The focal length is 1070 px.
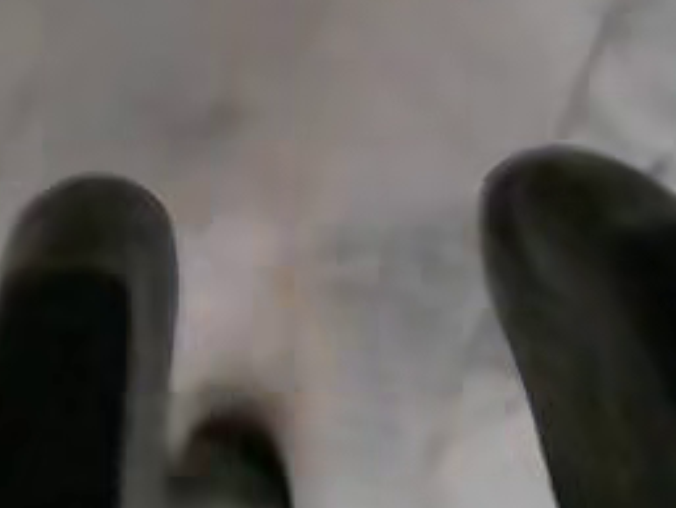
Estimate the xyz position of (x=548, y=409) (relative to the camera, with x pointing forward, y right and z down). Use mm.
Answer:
(89, 17, 12)

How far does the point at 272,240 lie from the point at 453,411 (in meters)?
0.149

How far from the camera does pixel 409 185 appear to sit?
66.0 cm

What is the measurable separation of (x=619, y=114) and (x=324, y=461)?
0.281 m

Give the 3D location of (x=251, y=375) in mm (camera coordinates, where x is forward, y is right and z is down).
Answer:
(650, -54, 73)

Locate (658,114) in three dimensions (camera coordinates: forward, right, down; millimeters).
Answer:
(679, 198, -88)

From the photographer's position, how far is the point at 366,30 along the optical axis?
2.170 feet

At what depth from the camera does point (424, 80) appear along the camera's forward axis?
0.664 m

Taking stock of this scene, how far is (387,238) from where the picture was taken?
2.159 ft

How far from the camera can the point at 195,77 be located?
2.136ft

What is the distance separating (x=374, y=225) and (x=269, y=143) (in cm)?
8.2

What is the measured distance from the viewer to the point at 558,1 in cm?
67.5

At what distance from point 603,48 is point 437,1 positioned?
0.352 ft

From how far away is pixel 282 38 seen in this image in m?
0.656

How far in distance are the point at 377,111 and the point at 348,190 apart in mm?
53

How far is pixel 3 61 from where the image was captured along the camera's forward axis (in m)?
0.643

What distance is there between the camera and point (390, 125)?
0.661m

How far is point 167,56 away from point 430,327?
0.233 meters
